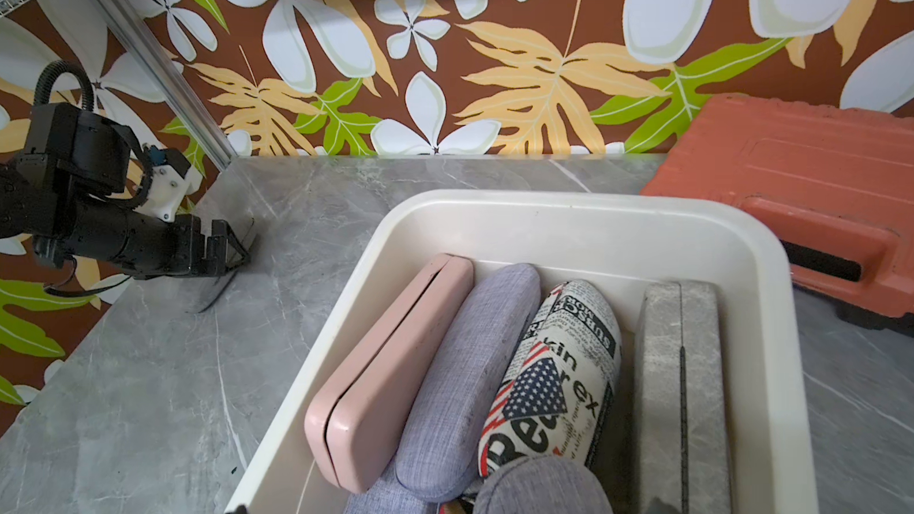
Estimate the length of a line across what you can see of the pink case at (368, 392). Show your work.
True size ≈ 14.6 cm
Edges: (328, 480), (429, 262)
Apparent size = √((429 - 328)² + (480 - 262)²) = 240 px
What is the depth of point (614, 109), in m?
0.488
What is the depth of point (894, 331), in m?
0.309
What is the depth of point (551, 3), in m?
0.425
